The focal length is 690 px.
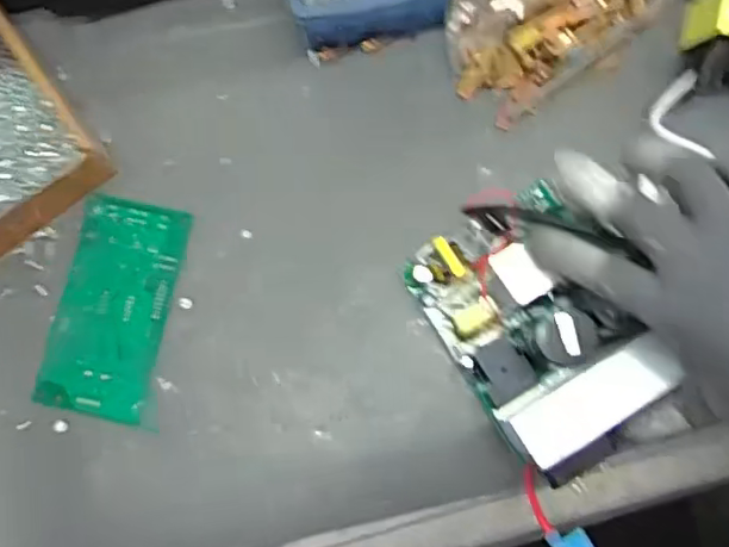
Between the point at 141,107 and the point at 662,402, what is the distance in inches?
13.03

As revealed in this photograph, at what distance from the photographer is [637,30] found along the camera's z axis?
0.404 metres

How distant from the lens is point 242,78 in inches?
16.47

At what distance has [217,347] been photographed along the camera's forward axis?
1.271 ft

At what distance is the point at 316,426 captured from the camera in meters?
0.378

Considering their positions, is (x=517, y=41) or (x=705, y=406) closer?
(x=705, y=406)

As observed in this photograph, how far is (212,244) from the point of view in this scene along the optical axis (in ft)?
1.313

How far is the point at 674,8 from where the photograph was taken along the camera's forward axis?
407 mm

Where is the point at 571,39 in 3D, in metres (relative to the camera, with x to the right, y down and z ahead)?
(0.119, -0.136, 0.401)

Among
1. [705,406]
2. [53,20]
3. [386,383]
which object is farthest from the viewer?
[53,20]

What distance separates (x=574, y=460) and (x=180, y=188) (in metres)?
0.261

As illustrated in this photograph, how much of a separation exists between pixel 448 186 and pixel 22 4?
0.949ft

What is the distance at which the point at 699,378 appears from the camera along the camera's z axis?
0.309 m

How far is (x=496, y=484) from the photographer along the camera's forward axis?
14.46 inches

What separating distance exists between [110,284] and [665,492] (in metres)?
0.326

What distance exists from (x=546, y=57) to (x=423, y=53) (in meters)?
0.071

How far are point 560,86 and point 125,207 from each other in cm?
26.4

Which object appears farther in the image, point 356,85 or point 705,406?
point 356,85

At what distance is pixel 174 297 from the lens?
1.296ft

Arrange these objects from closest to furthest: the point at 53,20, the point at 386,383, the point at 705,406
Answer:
the point at 705,406, the point at 386,383, the point at 53,20

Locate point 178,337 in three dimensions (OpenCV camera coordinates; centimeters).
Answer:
(-10.6, 3.6, 39.1)

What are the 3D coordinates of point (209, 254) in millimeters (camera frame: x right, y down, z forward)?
(-90, -11, 399)
